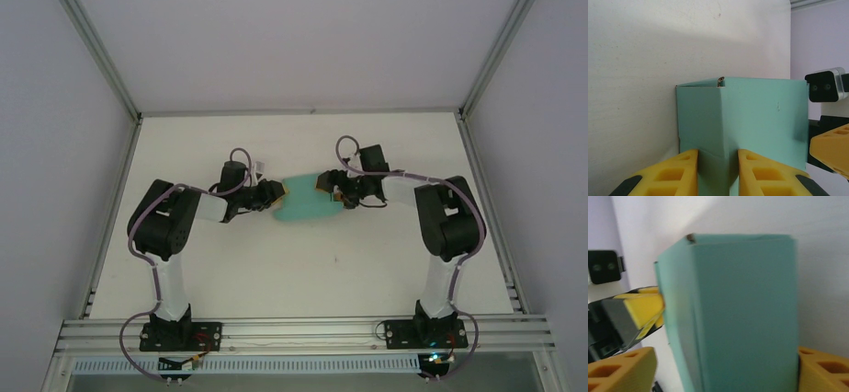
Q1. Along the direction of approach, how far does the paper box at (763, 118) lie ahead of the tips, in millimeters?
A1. 27

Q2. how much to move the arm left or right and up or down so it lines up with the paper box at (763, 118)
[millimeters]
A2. right by 31, up by 9

